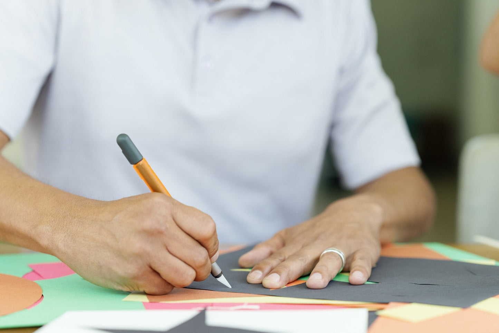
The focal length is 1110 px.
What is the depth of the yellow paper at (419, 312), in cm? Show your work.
Opposite edges: (378, 311), (458, 310)
Physical size ≈ 6.4 cm
Size in pixels = √((458 − 378)² + (311 − 310)²) = 80 px
Depth = focal length × physical size ÷ size in pixels = 1110 × 6.4 ÷ 80 = 88.8 cm
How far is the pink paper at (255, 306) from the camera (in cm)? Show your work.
Opposite edges: (144, 306), (342, 307)
Physical size ≈ 16.1 cm
Size in pixels = √((342 − 144)² + (307 − 306)²) = 198 px
Depth = focal length × physical size ÷ size in pixels = 1110 × 16.1 ÷ 198 = 90.3 cm
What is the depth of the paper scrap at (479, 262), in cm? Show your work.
Opposite edges: (460, 260), (498, 263)
Physical size ≈ 3.7 cm
Size in pixels = √((498 − 460)² + (263 − 260)²) = 38 px
Depth = focal length × physical size ÷ size in pixels = 1110 × 3.7 ÷ 38 = 108.1 cm
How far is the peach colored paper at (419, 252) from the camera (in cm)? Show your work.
Opposite edges: (380, 254), (447, 257)
Physical size ≈ 6.8 cm
Size in pixels = √((447 − 380)² + (257 − 254)²) = 67 px
Depth = focal length × physical size ÷ size in pixels = 1110 × 6.8 ÷ 67 = 112.7 cm
